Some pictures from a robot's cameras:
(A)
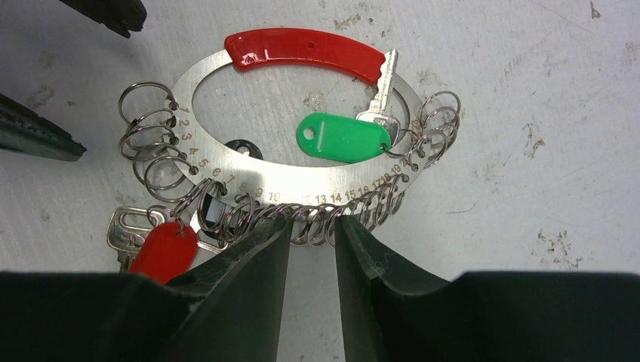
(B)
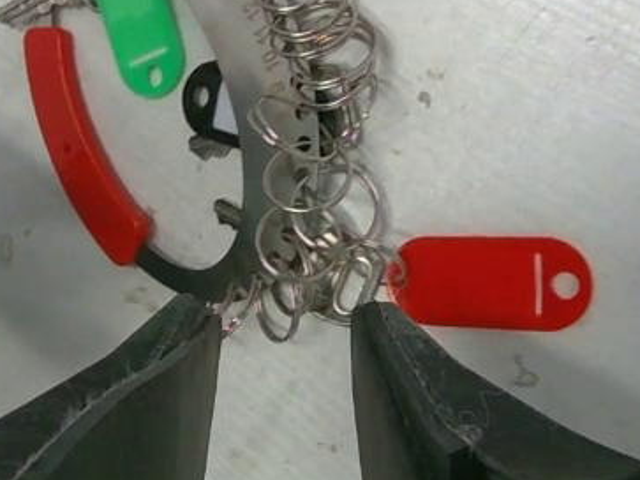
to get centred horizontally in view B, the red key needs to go left.
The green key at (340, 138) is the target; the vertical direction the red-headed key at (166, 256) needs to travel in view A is up.
